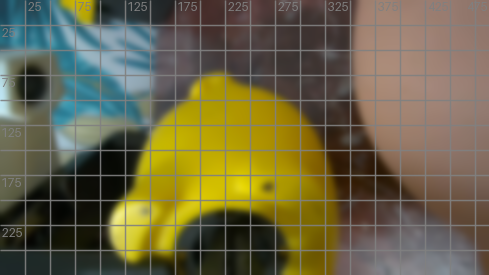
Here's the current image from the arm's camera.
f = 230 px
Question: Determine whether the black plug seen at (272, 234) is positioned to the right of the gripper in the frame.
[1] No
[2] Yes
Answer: [2]

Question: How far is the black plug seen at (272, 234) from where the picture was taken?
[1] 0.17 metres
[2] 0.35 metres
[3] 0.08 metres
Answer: [3]

